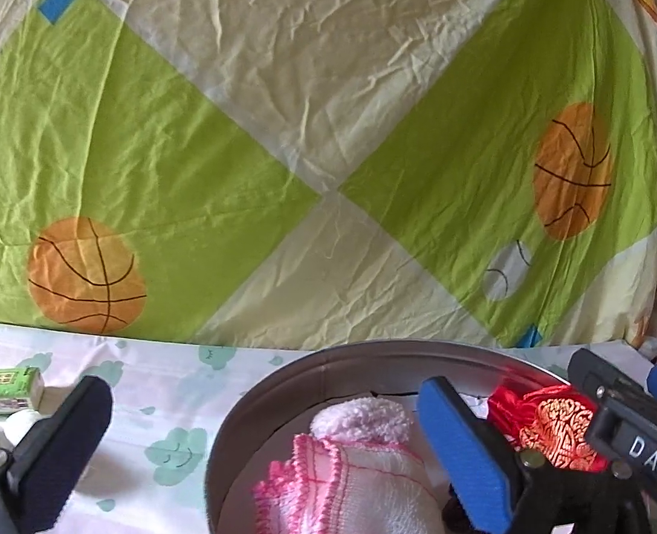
From the viewpoint of this photo, the surface at <178, 97> is 27.2 cm away.
The surface at <370, 109> has a depth from the camera of 30.2 cm.
The distance from the surface at <465, 478> to the surface at <373, 196> is 29.1 cm.
